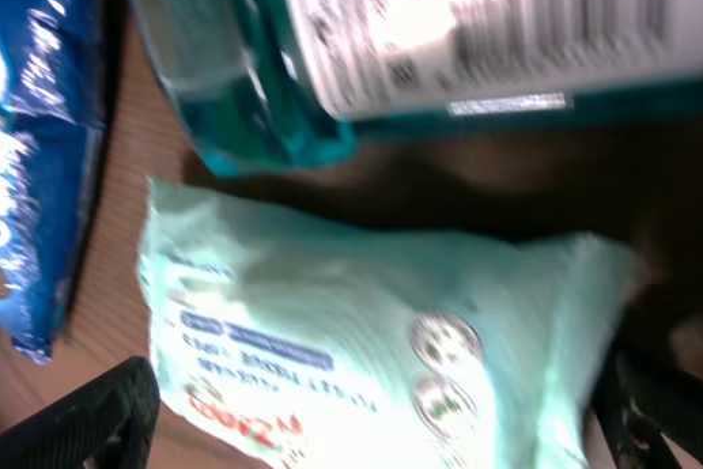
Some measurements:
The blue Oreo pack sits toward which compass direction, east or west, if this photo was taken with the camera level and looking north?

west

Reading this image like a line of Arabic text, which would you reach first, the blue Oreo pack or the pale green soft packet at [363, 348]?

the pale green soft packet

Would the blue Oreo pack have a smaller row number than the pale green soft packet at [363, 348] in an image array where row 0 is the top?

yes

